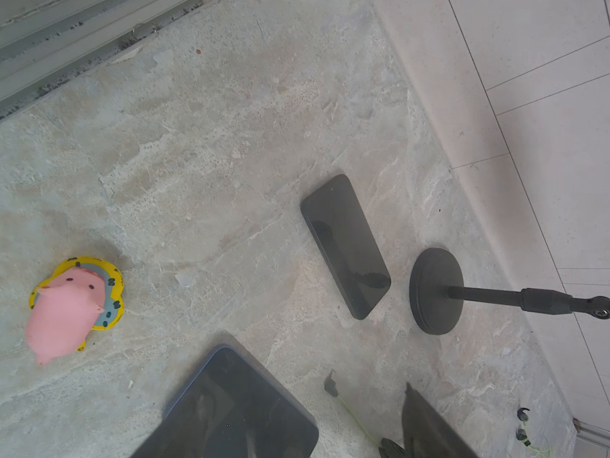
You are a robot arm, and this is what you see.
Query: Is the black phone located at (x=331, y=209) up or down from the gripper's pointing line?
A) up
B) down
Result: B)
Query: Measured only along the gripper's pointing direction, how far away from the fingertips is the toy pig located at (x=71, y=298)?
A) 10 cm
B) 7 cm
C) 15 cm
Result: B)
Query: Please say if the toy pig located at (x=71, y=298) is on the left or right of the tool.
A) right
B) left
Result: B)
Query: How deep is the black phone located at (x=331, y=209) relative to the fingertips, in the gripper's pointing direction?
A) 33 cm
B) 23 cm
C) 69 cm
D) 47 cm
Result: B)
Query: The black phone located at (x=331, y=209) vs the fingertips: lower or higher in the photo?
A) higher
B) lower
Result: A)
